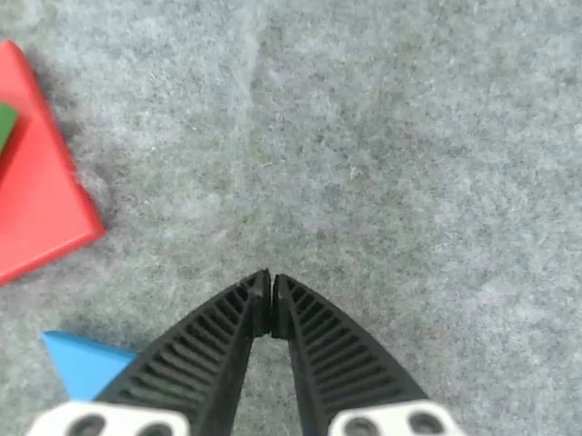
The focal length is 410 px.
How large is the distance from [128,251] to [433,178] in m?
0.10

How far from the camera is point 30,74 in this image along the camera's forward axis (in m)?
0.13

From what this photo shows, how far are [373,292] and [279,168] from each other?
51mm

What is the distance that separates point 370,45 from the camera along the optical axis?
0.465ft

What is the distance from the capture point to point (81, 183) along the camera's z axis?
0.426ft

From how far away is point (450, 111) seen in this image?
0.14 meters

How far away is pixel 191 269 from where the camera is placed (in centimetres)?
13.2

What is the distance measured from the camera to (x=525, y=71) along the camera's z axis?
0.478 ft

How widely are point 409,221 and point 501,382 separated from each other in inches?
2.44

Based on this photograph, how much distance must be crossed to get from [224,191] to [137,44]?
5.5cm

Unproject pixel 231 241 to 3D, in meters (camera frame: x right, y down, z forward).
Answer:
(-0.018, 0.009, 0.134)

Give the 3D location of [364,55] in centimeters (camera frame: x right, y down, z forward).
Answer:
(2.7, -5.4, 14.1)

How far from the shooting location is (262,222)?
0.444 ft

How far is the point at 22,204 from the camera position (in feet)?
0.41
